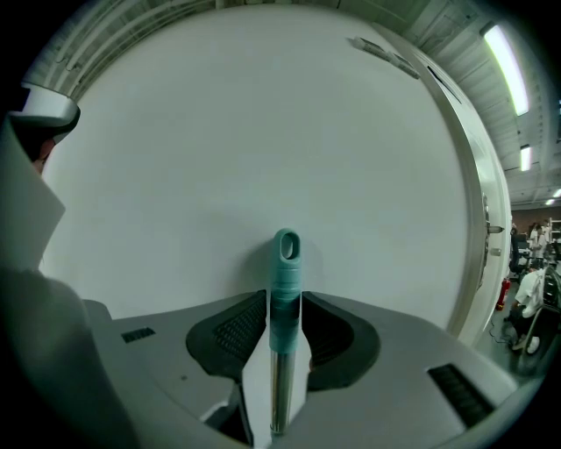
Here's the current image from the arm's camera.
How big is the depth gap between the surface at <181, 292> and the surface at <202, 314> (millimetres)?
About 49 millimetres further away.

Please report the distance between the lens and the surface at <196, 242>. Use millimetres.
Approximately 110 millimetres.

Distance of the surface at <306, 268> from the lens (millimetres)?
I'd estimate 116 millimetres.

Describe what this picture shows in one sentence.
A robot gripper with black finger pads holds a teal-ended rod in front of a large, plain white surface, with a cluttered room and ceiling lights visible at the right.

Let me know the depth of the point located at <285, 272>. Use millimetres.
The depth is 98 millimetres.

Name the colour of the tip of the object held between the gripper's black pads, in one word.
Teal

